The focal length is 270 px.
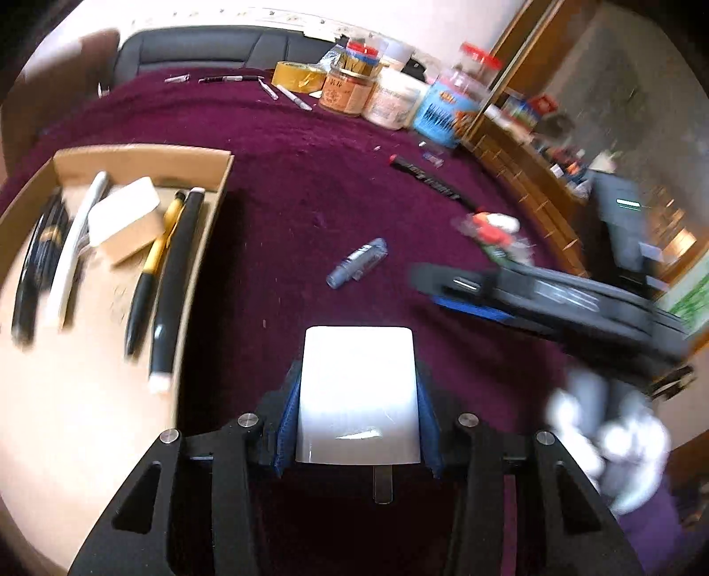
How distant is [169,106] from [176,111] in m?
0.030

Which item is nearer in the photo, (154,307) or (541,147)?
(154,307)

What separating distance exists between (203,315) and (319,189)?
16.0 centimetres

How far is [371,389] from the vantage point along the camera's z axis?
0.098 meters

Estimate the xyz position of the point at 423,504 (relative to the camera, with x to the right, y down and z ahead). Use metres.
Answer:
(0.039, 0.117, 0.120)

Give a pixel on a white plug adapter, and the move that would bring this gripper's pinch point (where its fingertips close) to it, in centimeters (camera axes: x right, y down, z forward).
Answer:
[358, 395], offset (0.1, 0.0, -3.4)

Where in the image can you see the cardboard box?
(103,391)

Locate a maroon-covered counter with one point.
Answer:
(310, 177)

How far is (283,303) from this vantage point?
0.161m

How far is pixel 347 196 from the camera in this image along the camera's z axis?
0.816ft

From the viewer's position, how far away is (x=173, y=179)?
165mm

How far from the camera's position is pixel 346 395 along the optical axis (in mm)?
97

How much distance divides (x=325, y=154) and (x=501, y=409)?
311mm

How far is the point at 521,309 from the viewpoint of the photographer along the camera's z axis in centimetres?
9.7

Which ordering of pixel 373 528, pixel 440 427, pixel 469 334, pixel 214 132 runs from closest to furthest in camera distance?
pixel 440 427, pixel 373 528, pixel 469 334, pixel 214 132

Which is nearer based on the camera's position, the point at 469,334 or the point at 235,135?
the point at 469,334

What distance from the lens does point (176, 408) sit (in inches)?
3.10

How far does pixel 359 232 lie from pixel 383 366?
5.72 inches

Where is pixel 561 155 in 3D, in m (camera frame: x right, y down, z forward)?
(0.876, -0.616, 0.789)

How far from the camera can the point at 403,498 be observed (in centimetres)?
11.9
